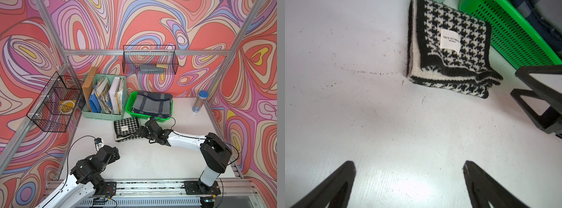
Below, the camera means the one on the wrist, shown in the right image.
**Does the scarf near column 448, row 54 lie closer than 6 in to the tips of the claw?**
No.

